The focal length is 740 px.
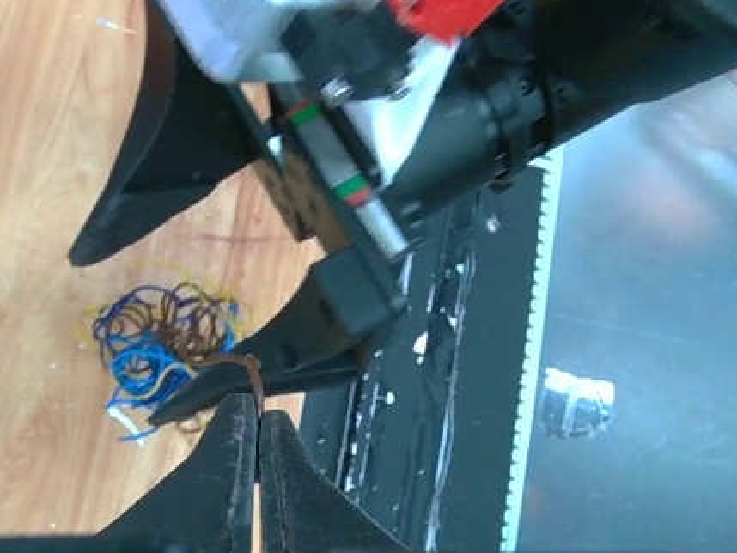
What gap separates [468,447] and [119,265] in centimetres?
26.5

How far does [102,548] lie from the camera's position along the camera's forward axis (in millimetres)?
32

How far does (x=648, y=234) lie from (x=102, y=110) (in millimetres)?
419

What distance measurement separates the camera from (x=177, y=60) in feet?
0.682

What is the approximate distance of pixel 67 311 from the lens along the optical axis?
43.7 centimetres

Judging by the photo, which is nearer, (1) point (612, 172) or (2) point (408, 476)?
(2) point (408, 476)

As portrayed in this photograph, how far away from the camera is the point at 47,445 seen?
41.8cm

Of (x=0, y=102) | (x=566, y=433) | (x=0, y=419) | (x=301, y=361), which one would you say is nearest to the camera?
(x=301, y=361)

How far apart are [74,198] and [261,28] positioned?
1.163ft

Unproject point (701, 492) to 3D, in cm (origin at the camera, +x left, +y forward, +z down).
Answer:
(-24.7, 58.5, 16.3)

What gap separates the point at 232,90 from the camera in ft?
0.779

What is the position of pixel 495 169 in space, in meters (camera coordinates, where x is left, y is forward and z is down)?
(-0.037, 0.236, -0.032)

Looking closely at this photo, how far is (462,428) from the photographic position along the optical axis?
52.0 centimetres

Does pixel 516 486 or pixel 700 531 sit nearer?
pixel 516 486

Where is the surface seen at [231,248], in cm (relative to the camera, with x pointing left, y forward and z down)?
(9.2, 48.4, -1.9)

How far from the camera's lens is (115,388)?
1.419 ft

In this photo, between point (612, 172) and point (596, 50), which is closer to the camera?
point (596, 50)

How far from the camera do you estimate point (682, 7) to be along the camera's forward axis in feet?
0.530

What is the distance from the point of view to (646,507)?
1.852 ft

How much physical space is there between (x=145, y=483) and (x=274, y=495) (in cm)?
37.7

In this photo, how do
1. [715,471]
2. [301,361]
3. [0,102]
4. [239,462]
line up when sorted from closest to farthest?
[239,462] < [301,361] < [0,102] < [715,471]

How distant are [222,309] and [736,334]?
41.2 cm

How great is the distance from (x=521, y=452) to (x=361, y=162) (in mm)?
390
